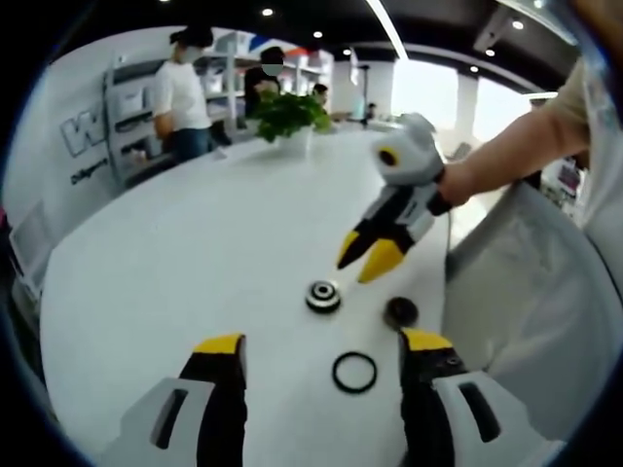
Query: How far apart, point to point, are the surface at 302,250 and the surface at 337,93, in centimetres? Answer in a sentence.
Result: The distance is about 499.9cm.
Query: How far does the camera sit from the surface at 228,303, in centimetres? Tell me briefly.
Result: Looks like 24.4cm.
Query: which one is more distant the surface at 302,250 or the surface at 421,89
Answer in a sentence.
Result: The surface at 421,89, it's more distant.
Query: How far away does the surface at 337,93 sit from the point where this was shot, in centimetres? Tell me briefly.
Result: 395.6cm.
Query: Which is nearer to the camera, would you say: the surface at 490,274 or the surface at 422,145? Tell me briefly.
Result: the surface at 422,145
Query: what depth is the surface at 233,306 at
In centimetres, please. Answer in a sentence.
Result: It's about 23.9cm away.
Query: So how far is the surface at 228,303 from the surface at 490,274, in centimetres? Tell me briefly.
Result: ~38.0cm
